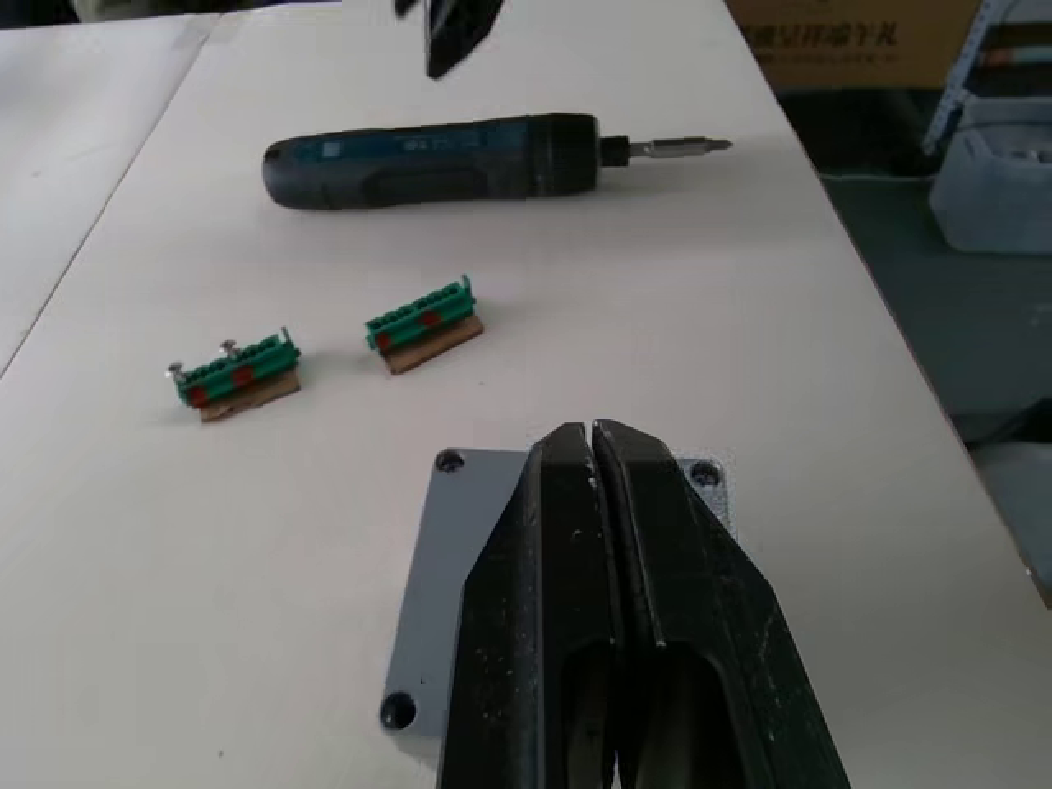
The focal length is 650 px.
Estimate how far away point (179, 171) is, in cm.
38.5
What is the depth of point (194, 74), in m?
0.470
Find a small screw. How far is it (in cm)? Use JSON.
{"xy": [451, 461], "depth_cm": 17.8}
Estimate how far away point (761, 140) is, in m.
0.355
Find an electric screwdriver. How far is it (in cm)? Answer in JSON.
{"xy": [528, 155], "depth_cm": 30.7}
